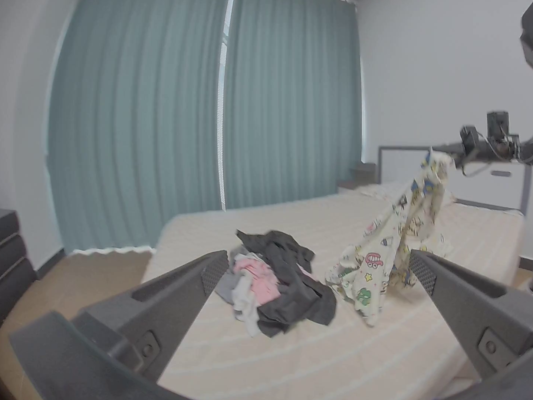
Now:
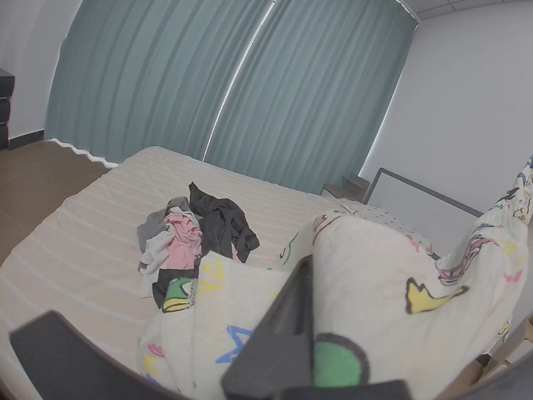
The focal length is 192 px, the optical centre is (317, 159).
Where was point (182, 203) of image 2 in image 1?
[241, 249]
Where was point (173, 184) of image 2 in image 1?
[216, 240]
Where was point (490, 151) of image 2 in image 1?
[467, 92]
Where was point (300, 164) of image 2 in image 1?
[308, 175]
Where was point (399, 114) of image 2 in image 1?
[374, 94]
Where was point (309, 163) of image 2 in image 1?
[316, 170]
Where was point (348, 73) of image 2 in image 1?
[315, 77]
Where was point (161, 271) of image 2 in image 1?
[258, 308]
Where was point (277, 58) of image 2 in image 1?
[249, 92]
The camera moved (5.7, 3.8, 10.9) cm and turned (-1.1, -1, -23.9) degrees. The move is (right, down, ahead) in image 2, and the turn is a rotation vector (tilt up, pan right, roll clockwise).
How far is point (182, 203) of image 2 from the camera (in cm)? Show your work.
Same point in image 1: (241, 249)
Lens distortion: too large to triangulate
Depth ≈ 49.6 cm
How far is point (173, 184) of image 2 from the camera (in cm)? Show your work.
Same point in image 1: (216, 240)
Lens distortion: too large to triangulate
Depth ≈ 77.8 cm
